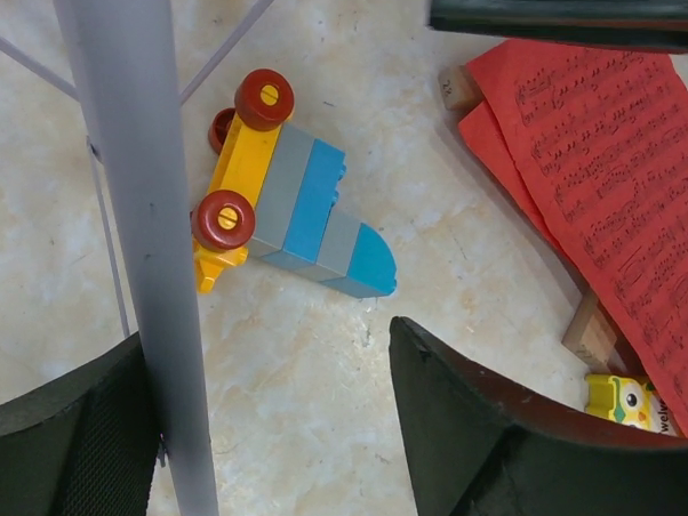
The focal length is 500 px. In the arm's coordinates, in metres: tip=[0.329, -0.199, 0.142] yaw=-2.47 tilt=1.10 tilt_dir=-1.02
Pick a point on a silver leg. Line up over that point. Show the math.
Silver leg: at (114, 23)
Spot straight below the gripper: (227, 350)
Offset right in the image ≈ -0.042 m
Offset up in the image ≈ 0.029 m
Image right, in the arm's axes = (cos(yaw), sin(yaw)) = (cos(-2.47), sin(-2.47)) = (-0.783, -0.622)
Image up, in the arm's axes = (-sin(yaw), cos(yaw)) = (0.622, -0.783)
Move = offset right · image right + offset up · image up = -0.042 · (-0.783, -0.622) + 0.029 · (0.622, -0.783) = (0.051, 0.003) m
Goal = tip + move = (0.329, -0.199) + (0.051, 0.003) = (0.380, -0.196) m
Length of the move = √(0.051² + 0.003²) = 0.051 m
Lined up before moving (within 0.02 m)? 0.051 ≥ 0.02, so no
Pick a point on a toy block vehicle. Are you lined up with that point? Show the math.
Toy block vehicle: at (265, 215)
Spot straight below the gripper: (227, 350)
Offset right in the image ≈ 0.011 m
Offset up in the image ≈ 0.063 m
Image right, in the arm's axes = (cos(yaw), sin(yaw)) = (cos(-2.47), sin(-2.47)) = (-0.783, -0.622)
Image up, in the arm's axes = (-sin(yaw), cos(yaw)) = (0.622, -0.783)
Move = offset right · image right + offset up · image up = 0.011 · (-0.783, -0.622) + 0.063 · (0.622, -0.783) = (0.031, -0.056) m
Goal = tip + move = (0.329, -0.199) + (0.031, -0.056) = (0.360, -0.255) m
Length of the move = √(0.031² + (-0.056)²) = 0.064 m
Lined up (within 0.02 m)? 0.064 ≥ 0.02, so no
